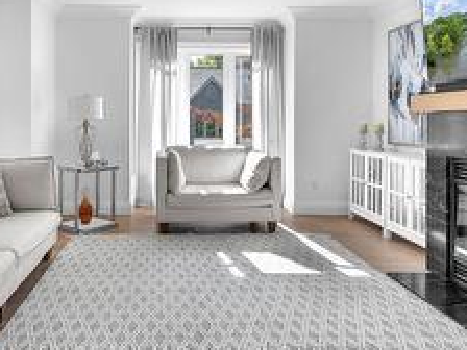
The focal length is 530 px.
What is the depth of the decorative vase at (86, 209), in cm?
541.4
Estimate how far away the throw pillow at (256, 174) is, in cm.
526.6
